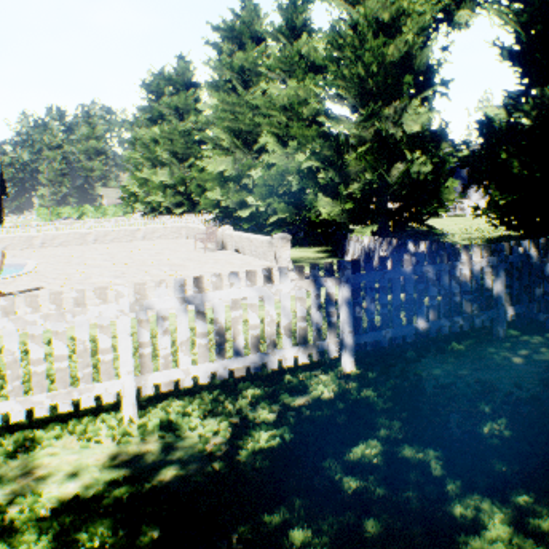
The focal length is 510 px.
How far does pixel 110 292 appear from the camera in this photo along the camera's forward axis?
13.4 metres

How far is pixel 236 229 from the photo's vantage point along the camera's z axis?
31544 millimetres

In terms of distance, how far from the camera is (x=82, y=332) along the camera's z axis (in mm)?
5529

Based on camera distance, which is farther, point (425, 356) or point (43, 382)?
point (425, 356)

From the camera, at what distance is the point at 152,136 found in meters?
44.0

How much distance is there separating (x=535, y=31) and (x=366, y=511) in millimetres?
10862

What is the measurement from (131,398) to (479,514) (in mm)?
3637

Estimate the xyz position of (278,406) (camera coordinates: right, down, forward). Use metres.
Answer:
(0.07, 1.43, 5.81)

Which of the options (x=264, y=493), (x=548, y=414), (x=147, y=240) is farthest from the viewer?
(x=147, y=240)

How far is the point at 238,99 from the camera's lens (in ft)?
78.0

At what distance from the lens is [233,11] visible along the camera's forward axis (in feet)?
80.9

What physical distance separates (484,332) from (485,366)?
161cm

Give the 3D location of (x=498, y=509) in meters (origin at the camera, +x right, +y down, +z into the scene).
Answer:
(1.58, 1.63, 3.57)

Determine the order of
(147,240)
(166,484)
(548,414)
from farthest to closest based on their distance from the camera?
1. (147,240)
2. (548,414)
3. (166,484)

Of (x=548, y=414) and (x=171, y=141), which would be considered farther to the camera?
(x=171, y=141)

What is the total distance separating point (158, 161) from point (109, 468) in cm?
4176

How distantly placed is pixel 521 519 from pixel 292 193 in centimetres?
1970

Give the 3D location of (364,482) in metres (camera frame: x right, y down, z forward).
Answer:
(0.72, 1.61, 4.07)

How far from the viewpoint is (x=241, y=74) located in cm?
2484

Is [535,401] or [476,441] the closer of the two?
[476,441]

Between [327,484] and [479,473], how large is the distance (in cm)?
119

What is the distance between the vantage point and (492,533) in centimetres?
337

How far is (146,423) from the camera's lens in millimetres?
5517
